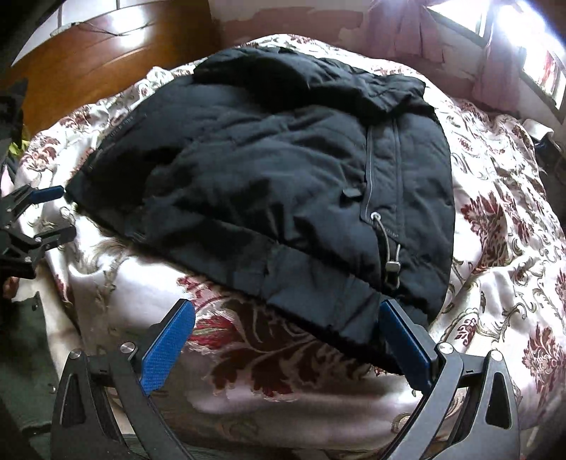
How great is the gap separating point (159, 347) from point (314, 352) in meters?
0.097

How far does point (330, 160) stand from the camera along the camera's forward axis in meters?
0.175

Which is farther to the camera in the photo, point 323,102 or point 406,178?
point 323,102

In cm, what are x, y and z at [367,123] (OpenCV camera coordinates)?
(9.8, -13.9, 22.1)

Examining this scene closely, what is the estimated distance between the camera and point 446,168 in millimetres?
176

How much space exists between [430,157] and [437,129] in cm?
8.5

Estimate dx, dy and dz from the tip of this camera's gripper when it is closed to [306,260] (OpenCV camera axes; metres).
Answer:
(0.012, -0.023, 0.003)

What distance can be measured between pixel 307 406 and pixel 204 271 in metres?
0.114

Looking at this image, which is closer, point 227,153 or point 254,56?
point 227,153

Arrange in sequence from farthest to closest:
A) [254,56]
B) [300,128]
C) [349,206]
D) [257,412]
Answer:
[254,56] > [300,128] > [349,206] > [257,412]

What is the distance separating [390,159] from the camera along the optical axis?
0.641ft

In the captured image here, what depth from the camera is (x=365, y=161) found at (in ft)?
0.616

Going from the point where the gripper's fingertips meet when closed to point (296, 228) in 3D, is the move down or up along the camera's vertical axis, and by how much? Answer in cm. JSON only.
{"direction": "up", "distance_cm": 4.3}

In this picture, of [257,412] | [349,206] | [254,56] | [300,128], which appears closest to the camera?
[257,412]

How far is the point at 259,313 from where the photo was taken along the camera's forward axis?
126 mm

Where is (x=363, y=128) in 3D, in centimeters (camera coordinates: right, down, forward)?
(8.9, -12.5, 21.2)

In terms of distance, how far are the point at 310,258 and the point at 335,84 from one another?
0.785ft

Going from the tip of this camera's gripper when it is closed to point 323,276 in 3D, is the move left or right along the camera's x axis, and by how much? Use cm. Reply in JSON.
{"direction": "right", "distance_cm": 2.2}

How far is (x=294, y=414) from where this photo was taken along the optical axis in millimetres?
107

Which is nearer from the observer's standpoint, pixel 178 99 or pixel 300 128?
pixel 300 128

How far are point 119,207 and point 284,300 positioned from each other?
209 millimetres

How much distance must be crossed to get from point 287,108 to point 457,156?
0.259 meters

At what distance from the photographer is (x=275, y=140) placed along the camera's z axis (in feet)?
0.649

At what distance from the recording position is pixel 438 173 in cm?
17.6

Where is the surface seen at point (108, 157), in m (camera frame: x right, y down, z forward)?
(-0.248, -0.114, 0.210)

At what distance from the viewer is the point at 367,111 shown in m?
0.219

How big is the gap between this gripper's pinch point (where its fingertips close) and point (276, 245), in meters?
0.033
